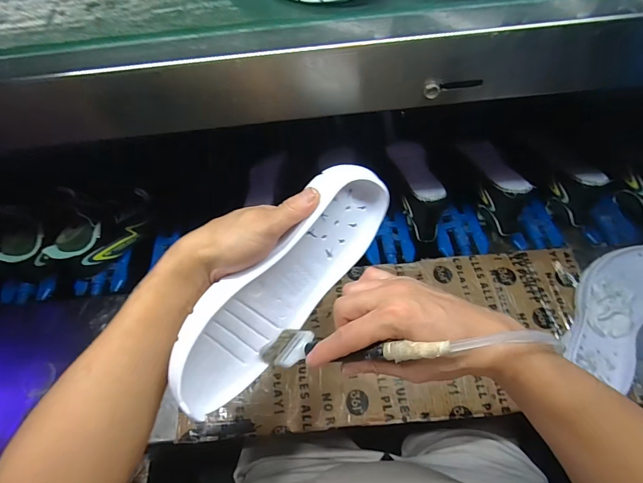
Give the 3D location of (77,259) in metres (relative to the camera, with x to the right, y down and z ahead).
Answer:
(-0.435, 0.032, 0.633)

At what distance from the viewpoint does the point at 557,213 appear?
75.7 centimetres

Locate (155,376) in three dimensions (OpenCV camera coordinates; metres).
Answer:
(-0.139, 0.113, 0.296)

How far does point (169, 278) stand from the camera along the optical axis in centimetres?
29.6

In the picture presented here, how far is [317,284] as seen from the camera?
365mm

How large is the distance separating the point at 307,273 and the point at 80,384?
206 mm

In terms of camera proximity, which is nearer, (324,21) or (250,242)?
(250,242)

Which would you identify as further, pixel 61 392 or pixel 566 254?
pixel 566 254

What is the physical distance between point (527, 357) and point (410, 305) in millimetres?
90

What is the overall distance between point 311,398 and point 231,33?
476 mm

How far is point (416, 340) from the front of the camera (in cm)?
25.4

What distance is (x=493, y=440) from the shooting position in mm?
586

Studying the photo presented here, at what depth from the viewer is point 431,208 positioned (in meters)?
0.67

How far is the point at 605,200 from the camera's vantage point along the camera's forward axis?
76.9 cm

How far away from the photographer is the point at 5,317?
66.1 cm

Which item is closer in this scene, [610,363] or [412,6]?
[412,6]

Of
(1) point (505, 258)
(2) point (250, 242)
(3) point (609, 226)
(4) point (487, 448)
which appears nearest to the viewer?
(2) point (250, 242)

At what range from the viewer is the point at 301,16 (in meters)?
0.35

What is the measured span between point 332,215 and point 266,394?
323 millimetres

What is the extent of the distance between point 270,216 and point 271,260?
1.68 inches

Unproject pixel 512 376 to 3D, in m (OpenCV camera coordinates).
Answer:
(0.139, 0.098, 0.258)

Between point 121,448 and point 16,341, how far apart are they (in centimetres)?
55.7

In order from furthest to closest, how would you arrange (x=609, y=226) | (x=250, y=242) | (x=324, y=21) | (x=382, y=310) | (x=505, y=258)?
(x=609, y=226) > (x=505, y=258) > (x=324, y=21) > (x=250, y=242) > (x=382, y=310)
